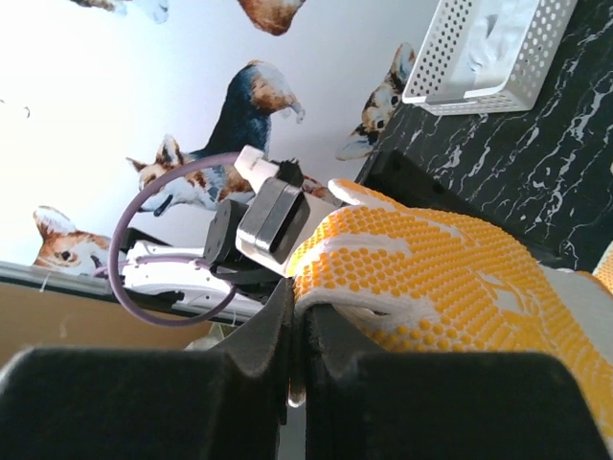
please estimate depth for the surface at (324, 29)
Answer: It's roughly 75.3 centimeters from the lens.
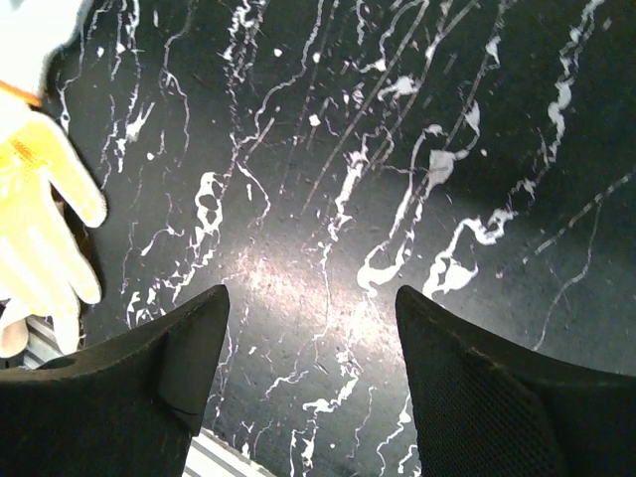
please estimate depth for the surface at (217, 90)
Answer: It's roughly 26.1 centimeters from the lens.
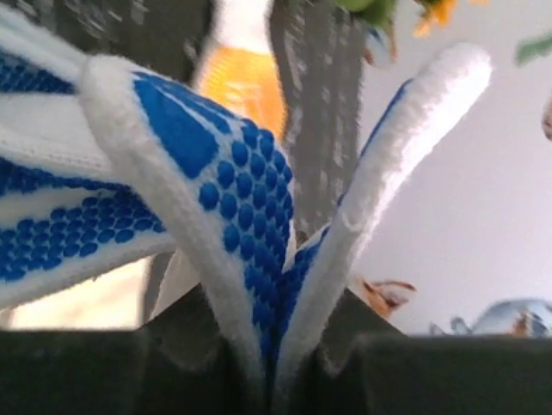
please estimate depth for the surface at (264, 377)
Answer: It's roughly 8.3 centimeters from the lens.
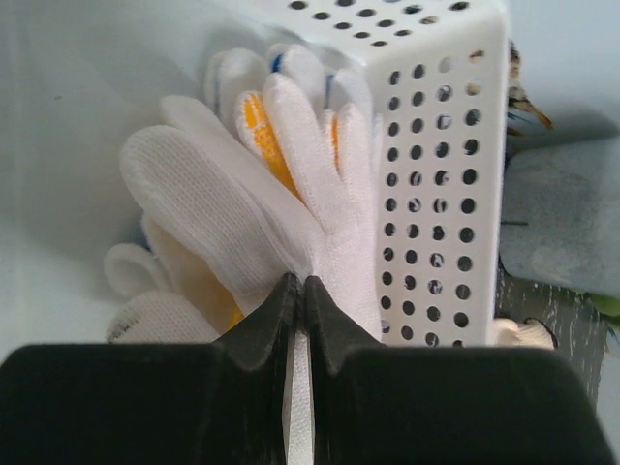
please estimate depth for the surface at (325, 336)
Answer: It's roughly 8.6 centimeters from the lens.
